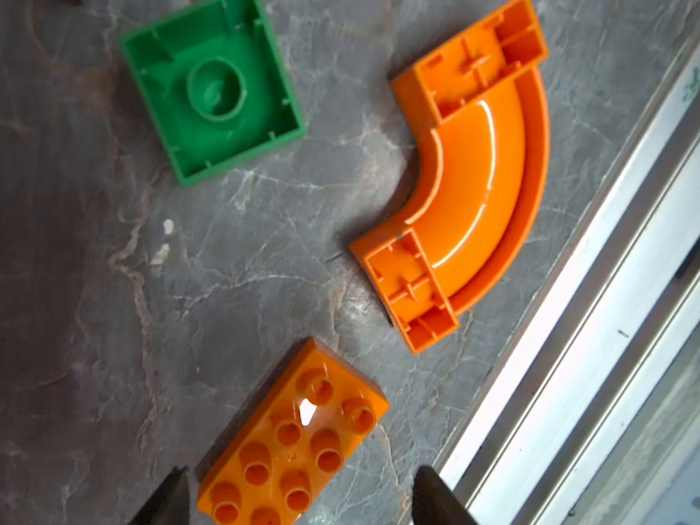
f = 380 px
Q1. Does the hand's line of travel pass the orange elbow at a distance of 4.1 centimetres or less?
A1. No

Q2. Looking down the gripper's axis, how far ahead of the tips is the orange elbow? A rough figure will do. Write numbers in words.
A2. Four centimetres

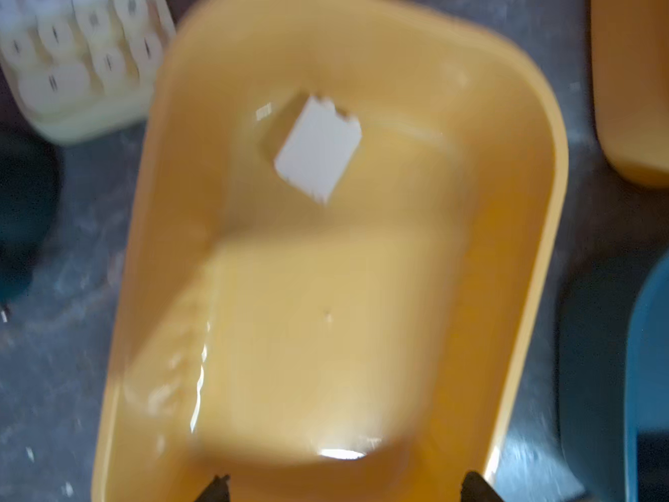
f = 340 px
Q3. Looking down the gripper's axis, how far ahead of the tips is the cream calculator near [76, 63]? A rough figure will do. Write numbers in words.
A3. Twelve centimetres

